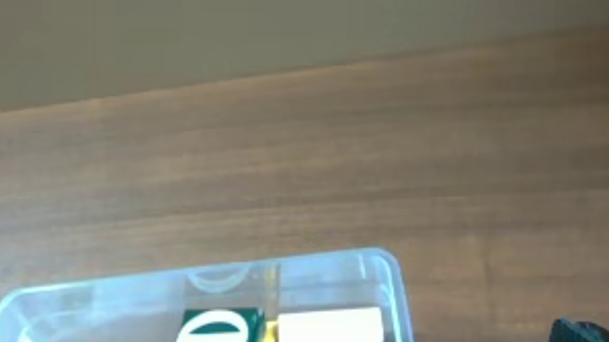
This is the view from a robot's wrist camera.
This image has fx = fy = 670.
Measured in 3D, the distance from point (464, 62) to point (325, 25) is 7in.
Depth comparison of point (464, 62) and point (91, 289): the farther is point (464, 62).
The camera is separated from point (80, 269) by 26in.
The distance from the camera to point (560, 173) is 25in.
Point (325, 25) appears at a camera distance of 31in.
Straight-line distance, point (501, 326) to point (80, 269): 16in.
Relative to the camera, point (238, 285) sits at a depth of 20in.
